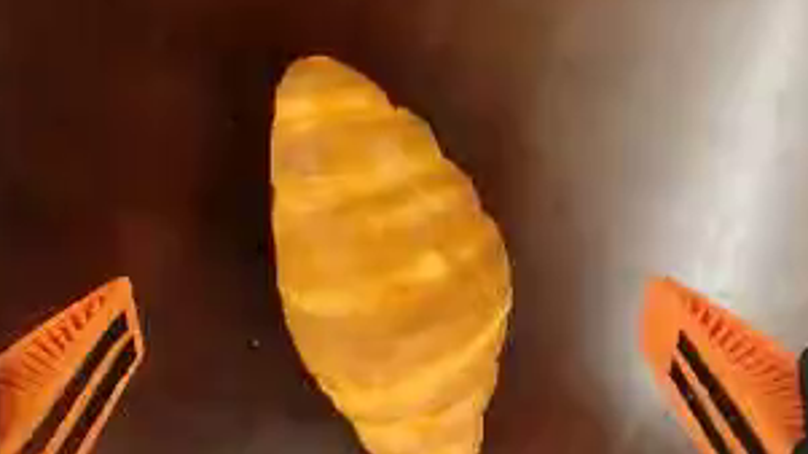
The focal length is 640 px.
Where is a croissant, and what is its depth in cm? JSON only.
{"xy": [393, 259], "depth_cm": 17.0}
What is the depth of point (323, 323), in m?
0.175
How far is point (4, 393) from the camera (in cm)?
12.8
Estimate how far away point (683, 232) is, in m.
0.233
